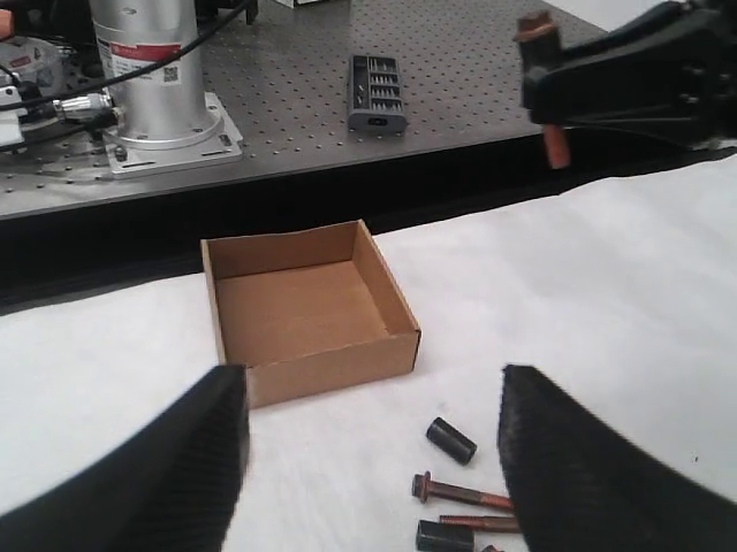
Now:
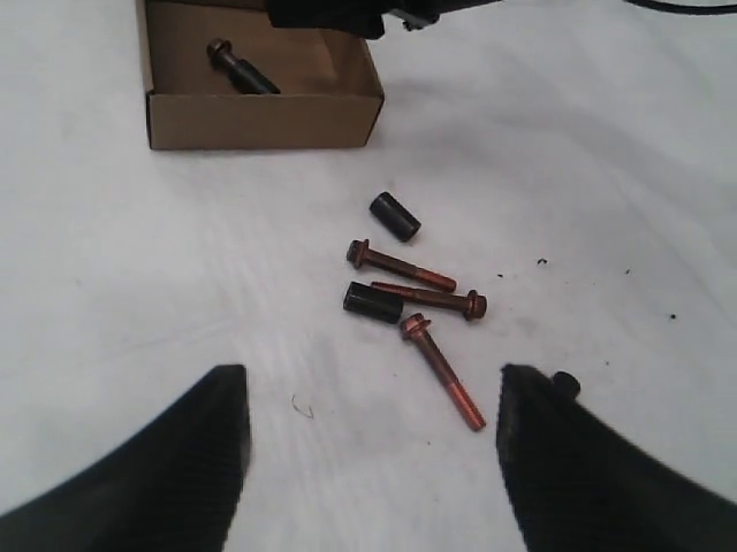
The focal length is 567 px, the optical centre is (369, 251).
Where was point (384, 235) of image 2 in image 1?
[443, 461]
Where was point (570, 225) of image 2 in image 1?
[624, 419]
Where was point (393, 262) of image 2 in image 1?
[457, 491]
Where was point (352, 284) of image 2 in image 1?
[421, 523]
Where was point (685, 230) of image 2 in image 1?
out of view
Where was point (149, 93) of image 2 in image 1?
hidden
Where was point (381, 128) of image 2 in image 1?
[424, 351]
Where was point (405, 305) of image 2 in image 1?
[476, 536]
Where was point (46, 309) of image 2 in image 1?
out of view
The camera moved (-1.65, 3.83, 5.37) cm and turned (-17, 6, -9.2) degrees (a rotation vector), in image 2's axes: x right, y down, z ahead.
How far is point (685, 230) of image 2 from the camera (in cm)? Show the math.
Same point in image 1: out of view, so can't triangulate
Depth ≈ 47.7 cm
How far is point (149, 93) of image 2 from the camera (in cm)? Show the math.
Same point in image 1: hidden, so can't triangulate
Depth ≈ 33.6 cm
